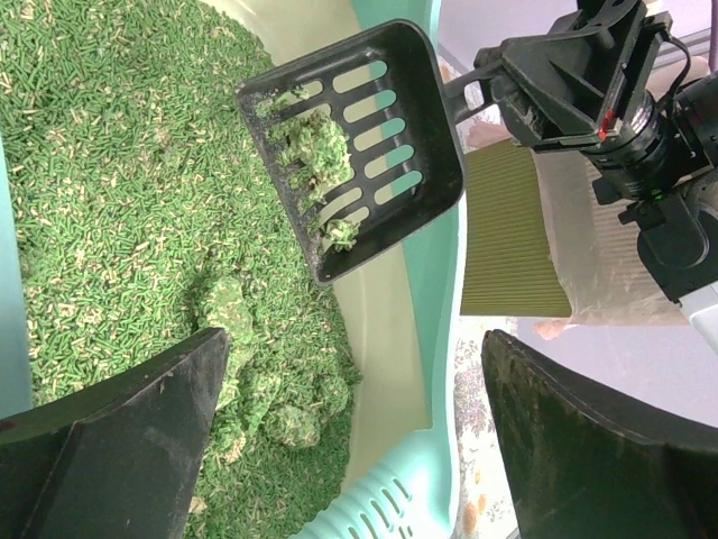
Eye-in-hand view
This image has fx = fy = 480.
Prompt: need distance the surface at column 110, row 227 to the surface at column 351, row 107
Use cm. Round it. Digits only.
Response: 15

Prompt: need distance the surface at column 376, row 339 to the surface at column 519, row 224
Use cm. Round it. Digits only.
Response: 17

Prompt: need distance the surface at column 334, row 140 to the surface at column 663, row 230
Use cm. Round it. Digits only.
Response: 28

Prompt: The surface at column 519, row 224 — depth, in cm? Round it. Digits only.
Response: 44

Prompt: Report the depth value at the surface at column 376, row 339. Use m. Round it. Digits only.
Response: 0.40

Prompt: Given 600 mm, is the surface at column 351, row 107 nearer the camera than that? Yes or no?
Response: Yes

